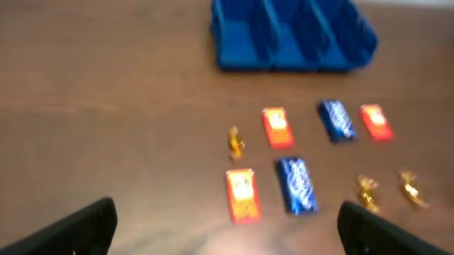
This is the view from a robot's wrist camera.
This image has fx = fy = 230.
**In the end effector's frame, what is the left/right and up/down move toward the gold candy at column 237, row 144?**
Right: 0.8 cm and down: 10.3 cm.

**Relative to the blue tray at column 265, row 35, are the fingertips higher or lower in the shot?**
Lower.

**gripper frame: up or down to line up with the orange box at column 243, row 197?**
Down.

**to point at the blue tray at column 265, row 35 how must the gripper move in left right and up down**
Right: 5.4 cm and up: 3.8 cm.

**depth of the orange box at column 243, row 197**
30.8 cm.

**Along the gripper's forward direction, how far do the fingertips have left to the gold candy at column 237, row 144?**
23.2 cm.

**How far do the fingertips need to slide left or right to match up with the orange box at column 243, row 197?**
Right: 1.8 cm.

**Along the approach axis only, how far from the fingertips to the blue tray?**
38.0 cm.

